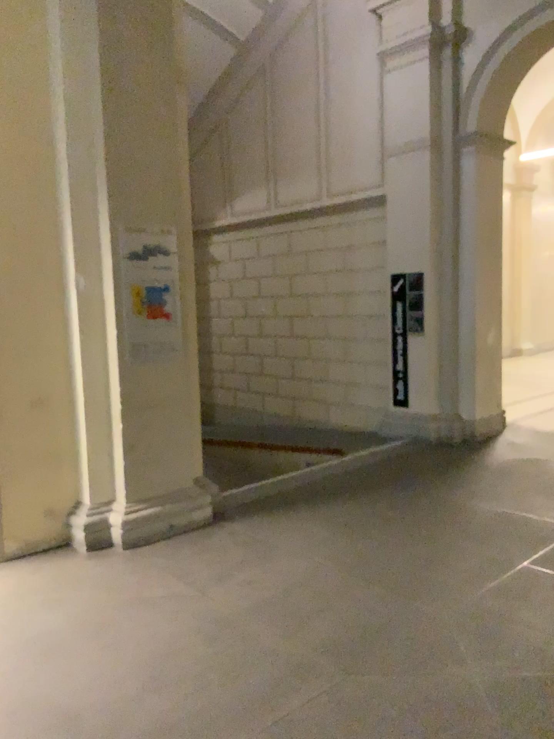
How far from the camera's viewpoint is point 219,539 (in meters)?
4.07

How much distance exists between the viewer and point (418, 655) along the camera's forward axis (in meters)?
2.69

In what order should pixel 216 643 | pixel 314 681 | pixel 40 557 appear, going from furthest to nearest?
pixel 40 557, pixel 216 643, pixel 314 681

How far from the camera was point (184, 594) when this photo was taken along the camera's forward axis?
10.9 feet

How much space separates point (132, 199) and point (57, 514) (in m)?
2.11

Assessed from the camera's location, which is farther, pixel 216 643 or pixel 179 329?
pixel 179 329

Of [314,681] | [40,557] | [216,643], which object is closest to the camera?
[314,681]

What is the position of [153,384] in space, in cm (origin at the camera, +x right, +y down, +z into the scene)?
(-84, 11, 418)

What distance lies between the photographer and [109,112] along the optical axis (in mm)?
3898

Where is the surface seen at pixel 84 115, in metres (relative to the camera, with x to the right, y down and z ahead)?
(-1.20, -1.55, 3.84)

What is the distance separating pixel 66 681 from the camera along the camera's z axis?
2.58 meters

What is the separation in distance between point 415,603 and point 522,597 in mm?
550

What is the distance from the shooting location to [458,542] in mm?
3879

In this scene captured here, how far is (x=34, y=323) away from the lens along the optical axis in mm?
3924

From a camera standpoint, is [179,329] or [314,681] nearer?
[314,681]

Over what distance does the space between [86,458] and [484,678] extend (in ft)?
9.04

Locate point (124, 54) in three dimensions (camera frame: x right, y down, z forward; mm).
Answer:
(-972, -1971, 3928)

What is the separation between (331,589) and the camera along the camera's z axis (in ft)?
10.9

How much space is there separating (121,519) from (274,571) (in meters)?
1.13

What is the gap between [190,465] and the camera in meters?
4.44

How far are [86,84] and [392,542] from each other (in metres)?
3.41

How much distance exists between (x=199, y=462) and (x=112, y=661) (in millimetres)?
1942
